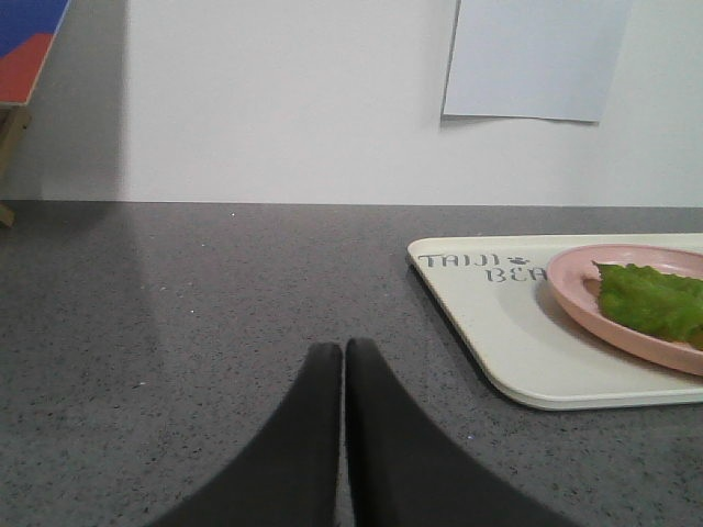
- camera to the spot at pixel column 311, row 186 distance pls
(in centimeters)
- 71.8 centimeters
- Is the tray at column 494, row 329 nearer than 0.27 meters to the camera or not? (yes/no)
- no
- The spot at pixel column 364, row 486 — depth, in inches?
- 3.1 inches
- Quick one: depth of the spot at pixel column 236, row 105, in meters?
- 0.675 meters
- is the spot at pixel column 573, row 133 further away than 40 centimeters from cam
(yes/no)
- yes
